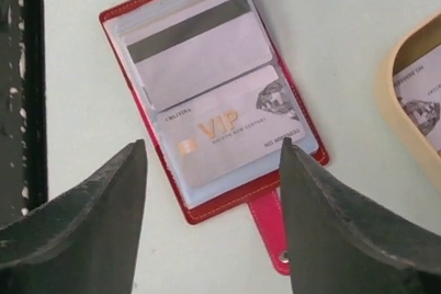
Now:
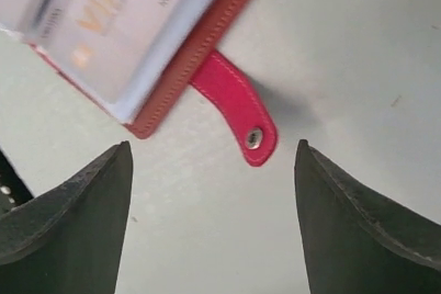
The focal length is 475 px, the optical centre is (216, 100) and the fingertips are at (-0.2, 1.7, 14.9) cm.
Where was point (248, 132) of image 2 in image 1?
[282, 250]
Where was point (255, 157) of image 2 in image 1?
[284, 268]
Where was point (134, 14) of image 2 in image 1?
[243, 141]
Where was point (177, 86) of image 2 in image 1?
[239, 199]
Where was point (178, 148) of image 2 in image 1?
[208, 243]
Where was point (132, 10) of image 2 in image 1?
[243, 138]
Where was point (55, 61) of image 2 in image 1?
[160, 140]
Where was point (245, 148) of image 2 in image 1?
[276, 260]
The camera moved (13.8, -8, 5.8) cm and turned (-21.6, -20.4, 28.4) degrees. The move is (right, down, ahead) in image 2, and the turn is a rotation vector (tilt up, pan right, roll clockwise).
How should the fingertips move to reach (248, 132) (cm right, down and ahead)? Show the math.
Match in image 1: (282, 250)
Lens distortion: small
With the camera's turn undone = (282, 250) rotated by (21.6, 20.4, -28.4) degrees = (489, -20)
Parallax in x = 489 - 248 = 241 px
Pixels from centre = 489 - 216 = 273 px
Depth = (focal length * move right - pixels from centre * move ahead) / parallax = (475 * 13.8 - 273 * 5.8) / 241 = (6555 - 1583.4) / 241 = 4971.6 / 241 = 20.6 cm
Right of the camera = (x - centre x) * depth / focal length = (248 - 216) * 20.6 / 475 = 1.4 cm
Down from the camera = (y - centre y) * depth / focal length = (132 - 100) * 20.6 / 475 = 1.4 cm
Offset = (right, down, depth) - fingertips = (1.4, 1.4, 20.6) - (-0.2, 1.7, 14.9) = (1.6, -0.3, 5.7) cm
Would closing now pinch that exact spot? no
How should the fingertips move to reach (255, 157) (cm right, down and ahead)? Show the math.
Match in image 1: (284, 268)
Lens distortion: small
With the camera's turn undone = (284, 268) rotated by (21.6, 20.4, -28.4) degrees = (499, -4)
Parallax in x = 499 - 255 = 244 px
Pixels from centre = 499 - 216 = 283 px
Depth = (focal length * move right - pixels from centre * move ahead) / parallax = (475 * 13.8 - 283 * 5.8) / 244 = (6555 - 1641.4) / 244 = 4913.6 / 244 = 20.1 cm
Right of the camera = (x - centre x) * depth / focal length = (255 - 216) * 20.1 / 475 = 1.7 cm
Down from the camera = (y - centre y) * depth / focal length = (157 - 100) * 20.1 / 475 = 2.4 cm
Offset = (right, down, depth) - fingertips = (1.7, 2.4, 20.1) - (-0.2, 1.7, 14.9) = (1.9, 0.7, 5.2) cm
Would closing now pinch that exact spot? no
